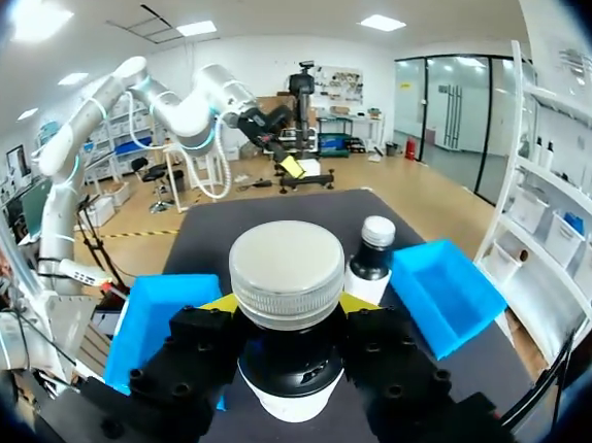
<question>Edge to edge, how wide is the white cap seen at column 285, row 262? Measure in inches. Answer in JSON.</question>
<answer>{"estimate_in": 1.7}</answer>
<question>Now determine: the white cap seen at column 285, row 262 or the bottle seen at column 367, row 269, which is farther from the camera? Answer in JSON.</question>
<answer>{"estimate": "bottle"}</answer>
